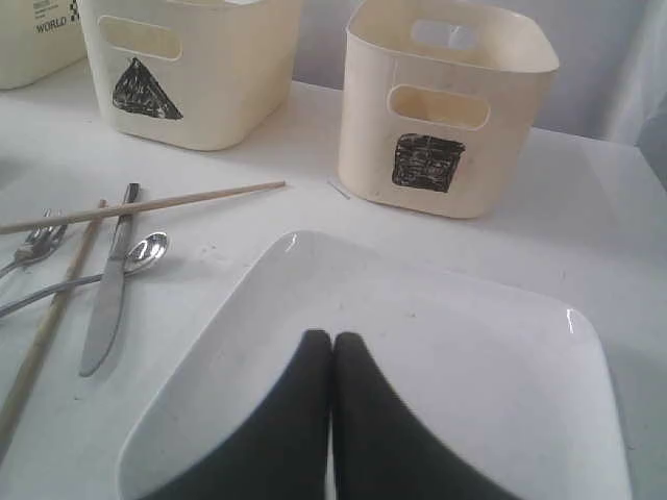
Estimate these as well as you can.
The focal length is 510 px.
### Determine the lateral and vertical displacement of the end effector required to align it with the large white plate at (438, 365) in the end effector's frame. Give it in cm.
7 to the right, 12 down

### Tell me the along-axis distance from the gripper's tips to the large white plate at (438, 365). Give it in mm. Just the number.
179

